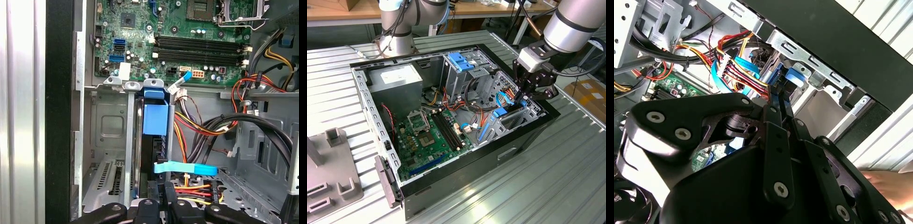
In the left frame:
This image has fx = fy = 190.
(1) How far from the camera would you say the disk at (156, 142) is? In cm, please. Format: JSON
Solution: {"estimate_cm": 17.4}
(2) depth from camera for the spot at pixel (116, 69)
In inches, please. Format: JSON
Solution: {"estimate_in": 11.6}
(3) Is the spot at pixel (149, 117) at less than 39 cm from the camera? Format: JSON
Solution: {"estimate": true}
